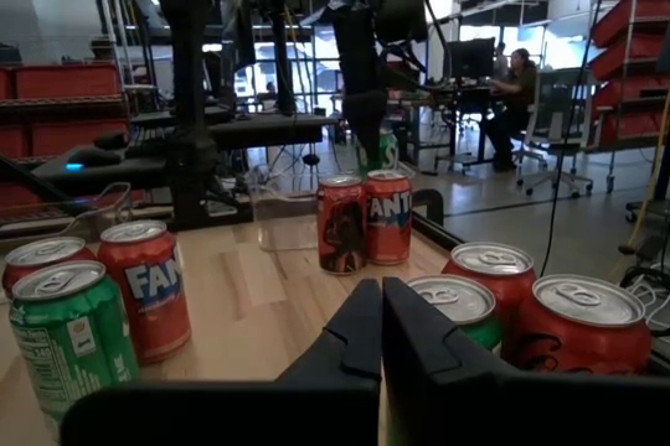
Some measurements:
measured fingertip distance to the red soda can at pixel (58,249) (m)	0.316
measured fingertip distance to the green can at pixel (458,295) (m)	0.143
